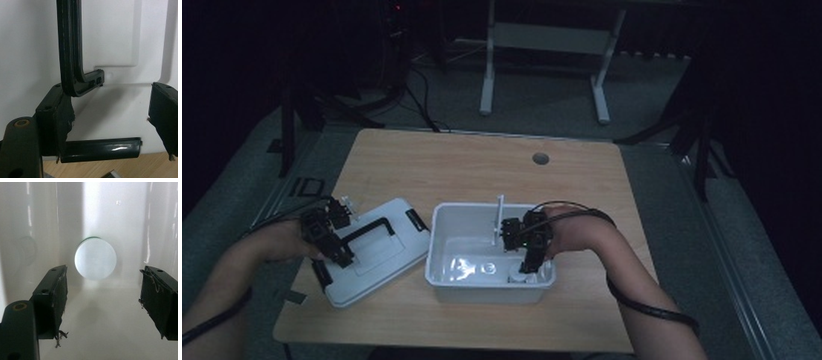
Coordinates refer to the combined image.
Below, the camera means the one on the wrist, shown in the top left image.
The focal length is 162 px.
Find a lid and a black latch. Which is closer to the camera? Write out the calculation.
Lid: pixel (13, 55), depth: about 11.4 cm
Black latch: pixel (102, 148), depth: about 13.5 cm
Depths: 11.4 < 13.5
Closer to the camera: lid
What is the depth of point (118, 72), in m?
0.13
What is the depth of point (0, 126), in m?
0.12
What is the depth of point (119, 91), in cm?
13.0
